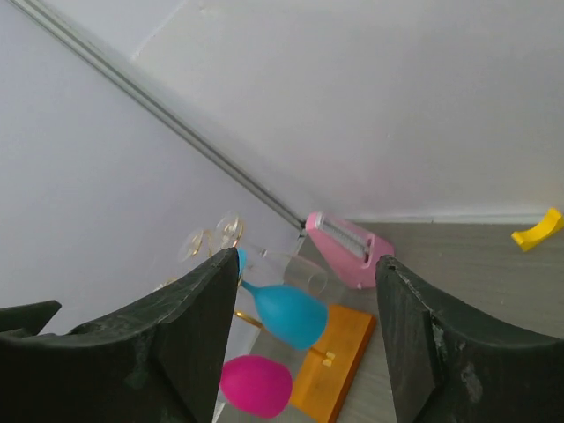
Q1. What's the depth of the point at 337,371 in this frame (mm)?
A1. 705

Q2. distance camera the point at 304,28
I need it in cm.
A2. 52.8

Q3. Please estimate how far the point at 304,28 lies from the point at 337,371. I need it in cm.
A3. 58.6

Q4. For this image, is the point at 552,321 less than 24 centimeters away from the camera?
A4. Nope

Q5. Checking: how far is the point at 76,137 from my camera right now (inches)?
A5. 32.1

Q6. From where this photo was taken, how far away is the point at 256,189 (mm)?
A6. 1048

